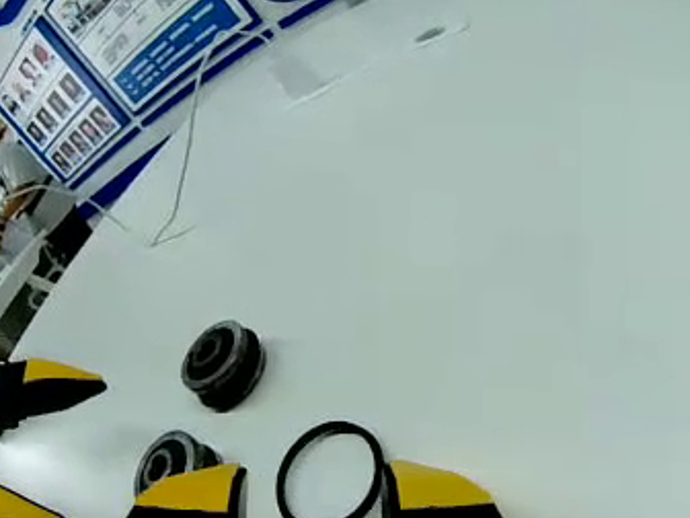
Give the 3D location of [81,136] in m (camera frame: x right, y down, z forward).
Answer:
(-1.971, -0.934, 2.753)

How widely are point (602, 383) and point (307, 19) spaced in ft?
7.630

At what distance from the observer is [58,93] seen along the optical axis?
2.486 meters

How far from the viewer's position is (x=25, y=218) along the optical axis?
5.944 ft

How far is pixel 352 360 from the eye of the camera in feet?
0.582

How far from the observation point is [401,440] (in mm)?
138

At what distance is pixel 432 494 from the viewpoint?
84mm

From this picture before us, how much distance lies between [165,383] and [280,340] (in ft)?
0.288

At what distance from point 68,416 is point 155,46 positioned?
2.531 m

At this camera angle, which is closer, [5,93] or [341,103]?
[341,103]

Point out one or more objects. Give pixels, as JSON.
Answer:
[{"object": "loose black rubber ring", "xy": [331, 428]}]

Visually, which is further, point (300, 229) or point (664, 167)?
point (300, 229)

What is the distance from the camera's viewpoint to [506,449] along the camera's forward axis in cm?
11.6

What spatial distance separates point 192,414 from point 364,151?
215mm

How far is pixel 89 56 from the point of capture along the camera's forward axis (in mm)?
2261

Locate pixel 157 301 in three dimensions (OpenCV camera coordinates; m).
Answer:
(-0.153, 0.035, 0.332)

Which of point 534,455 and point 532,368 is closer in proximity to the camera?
point 534,455

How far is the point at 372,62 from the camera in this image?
474 millimetres
